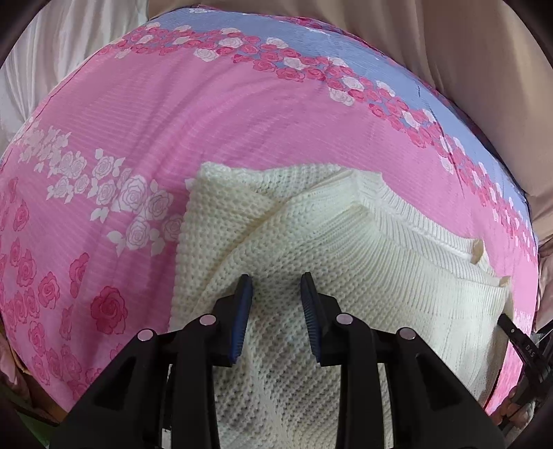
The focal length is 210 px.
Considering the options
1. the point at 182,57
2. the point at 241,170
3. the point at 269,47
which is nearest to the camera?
the point at 241,170

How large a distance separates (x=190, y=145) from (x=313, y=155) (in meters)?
0.11

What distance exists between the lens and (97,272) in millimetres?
113

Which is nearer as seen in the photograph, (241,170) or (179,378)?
(179,378)

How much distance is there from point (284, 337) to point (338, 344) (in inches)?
1.46

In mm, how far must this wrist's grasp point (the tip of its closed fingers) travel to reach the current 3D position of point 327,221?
51

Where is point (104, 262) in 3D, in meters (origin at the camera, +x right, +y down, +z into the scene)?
(-0.124, 0.027, 0.115)

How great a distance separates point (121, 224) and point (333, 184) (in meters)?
0.15

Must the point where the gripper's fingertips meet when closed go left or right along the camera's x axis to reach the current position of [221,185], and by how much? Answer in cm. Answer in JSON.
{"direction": "left", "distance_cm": 3.2}

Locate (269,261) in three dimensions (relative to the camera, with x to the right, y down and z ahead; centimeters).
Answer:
(-0.4, 1.9, 11.5)

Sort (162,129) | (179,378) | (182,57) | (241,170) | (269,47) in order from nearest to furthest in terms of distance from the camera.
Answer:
(179,378), (241,170), (162,129), (182,57), (269,47)

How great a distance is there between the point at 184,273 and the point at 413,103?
420 mm

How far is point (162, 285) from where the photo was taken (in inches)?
4.88

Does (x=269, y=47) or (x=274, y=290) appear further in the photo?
(x=269, y=47)

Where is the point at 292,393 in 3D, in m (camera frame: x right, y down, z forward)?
(0.008, 0.083, 0.081)

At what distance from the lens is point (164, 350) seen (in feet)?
0.20

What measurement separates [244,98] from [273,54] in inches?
4.93

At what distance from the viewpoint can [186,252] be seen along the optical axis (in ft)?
0.37

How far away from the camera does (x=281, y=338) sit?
9.7 cm

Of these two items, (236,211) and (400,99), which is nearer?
(236,211)

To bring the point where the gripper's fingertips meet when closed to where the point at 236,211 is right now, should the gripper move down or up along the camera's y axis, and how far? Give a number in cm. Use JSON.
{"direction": "up", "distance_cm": 4.3}

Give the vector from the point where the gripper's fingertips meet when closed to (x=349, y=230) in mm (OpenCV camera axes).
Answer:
(50, -32, 7)

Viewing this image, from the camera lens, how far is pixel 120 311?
11.1cm

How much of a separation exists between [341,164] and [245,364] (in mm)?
175

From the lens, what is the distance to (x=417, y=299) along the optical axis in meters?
0.12

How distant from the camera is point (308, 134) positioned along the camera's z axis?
0.19m

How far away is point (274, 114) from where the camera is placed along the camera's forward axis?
0.621 ft
